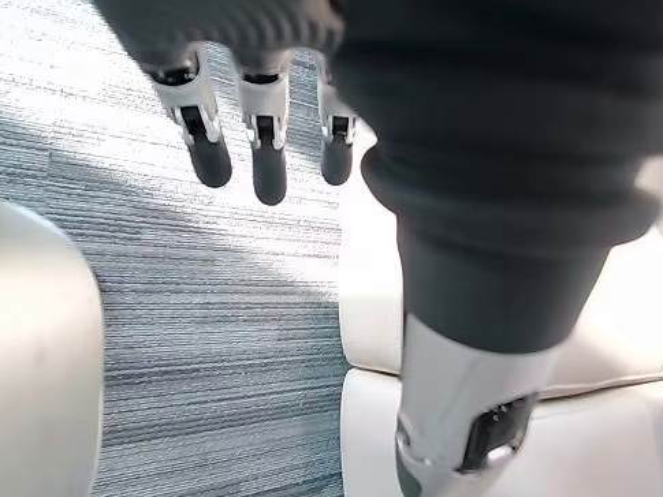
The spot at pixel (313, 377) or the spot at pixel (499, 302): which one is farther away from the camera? the spot at pixel (313, 377)
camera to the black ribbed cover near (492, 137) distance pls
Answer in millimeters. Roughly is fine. 61 mm
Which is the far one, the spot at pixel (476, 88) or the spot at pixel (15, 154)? the spot at pixel (15, 154)
